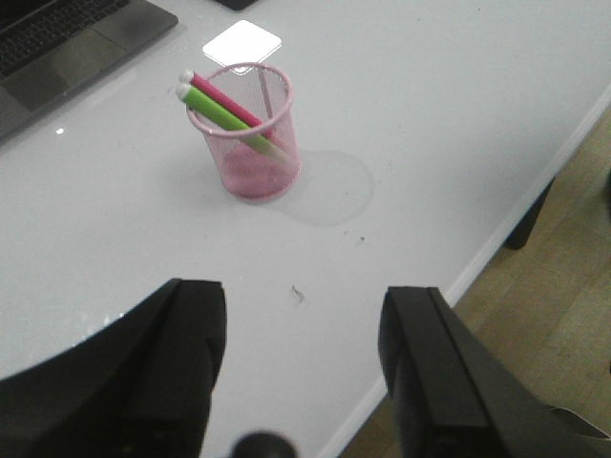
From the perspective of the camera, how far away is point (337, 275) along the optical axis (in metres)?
0.393

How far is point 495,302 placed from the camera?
1.151 meters

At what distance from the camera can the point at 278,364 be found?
0.357 metres

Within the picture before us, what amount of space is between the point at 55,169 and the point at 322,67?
31.1 cm

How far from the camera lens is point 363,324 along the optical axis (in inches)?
14.42

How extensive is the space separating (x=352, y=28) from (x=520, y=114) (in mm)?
228

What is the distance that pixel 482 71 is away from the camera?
19.95 inches

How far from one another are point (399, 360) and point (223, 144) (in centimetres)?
30.9

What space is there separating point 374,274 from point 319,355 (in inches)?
3.17

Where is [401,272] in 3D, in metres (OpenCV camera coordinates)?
(0.079, 0.053, 0.387)

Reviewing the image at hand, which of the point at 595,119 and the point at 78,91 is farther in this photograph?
the point at 78,91

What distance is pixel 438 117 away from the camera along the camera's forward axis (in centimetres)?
47.7

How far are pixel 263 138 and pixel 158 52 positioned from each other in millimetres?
296

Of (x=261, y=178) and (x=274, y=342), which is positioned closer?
(x=274, y=342)

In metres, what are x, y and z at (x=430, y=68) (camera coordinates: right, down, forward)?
(0.137, -0.154, 0.519)

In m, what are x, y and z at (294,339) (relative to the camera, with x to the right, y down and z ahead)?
(-0.009, 0.103, 0.366)

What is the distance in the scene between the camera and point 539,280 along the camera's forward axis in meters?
1.170

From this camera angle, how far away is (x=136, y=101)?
543 millimetres

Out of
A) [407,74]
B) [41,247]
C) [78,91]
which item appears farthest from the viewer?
[78,91]

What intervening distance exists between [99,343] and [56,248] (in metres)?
0.408

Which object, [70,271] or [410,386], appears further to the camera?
[70,271]

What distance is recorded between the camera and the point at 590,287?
1.144 meters

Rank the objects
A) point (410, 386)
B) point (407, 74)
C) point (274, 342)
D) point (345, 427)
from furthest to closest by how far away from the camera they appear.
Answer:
point (407, 74), point (274, 342), point (345, 427), point (410, 386)
